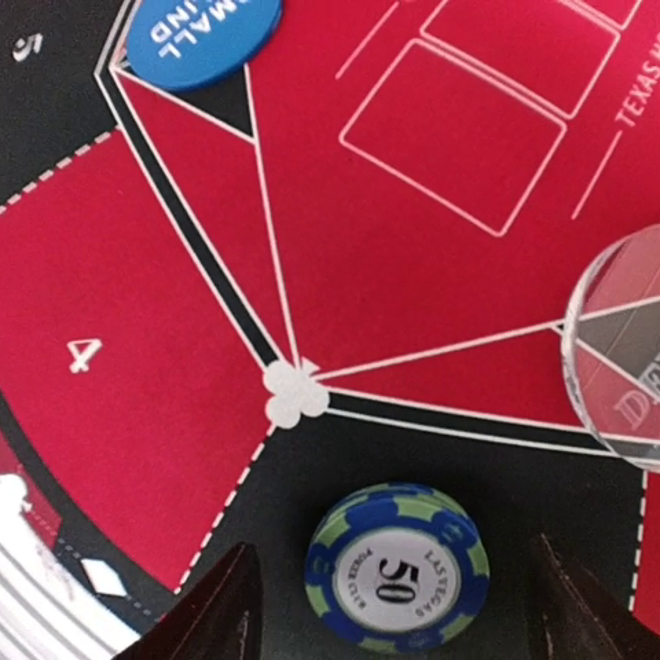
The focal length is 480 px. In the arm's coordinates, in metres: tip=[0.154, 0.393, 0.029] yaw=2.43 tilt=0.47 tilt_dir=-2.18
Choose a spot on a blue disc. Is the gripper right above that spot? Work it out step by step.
Blue disc: at (186, 44)
Spot straight below the gripper: (395, 566)
Gap right in the image ≈ -0.056 m
Gap up in the image ≈ 0.130 m
Image right, in the arm's axes = (cos(yaw), sin(yaw)) = (cos(2.43), sin(2.43)) = (-0.757, 0.653)
Image up, in the arm's axes = (-sin(yaw), cos(yaw)) = (-0.653, -0.757)
Move = gap right × image right + gap up × image up = -0.056 × (-0.757, 0.653) + 0.130 × (-0.653, -0.757) = (-0.042, -0.135) m
New position = tip + move = (0.154, 0.393) + (-0.042, -0.135) = (0.112, 0.258) m
Length of the move = √((-0.042)² + (-0.135)²) = 0.141 m
Lined up (within 0.02 m)? 0.141 ≥ 0.02, so no
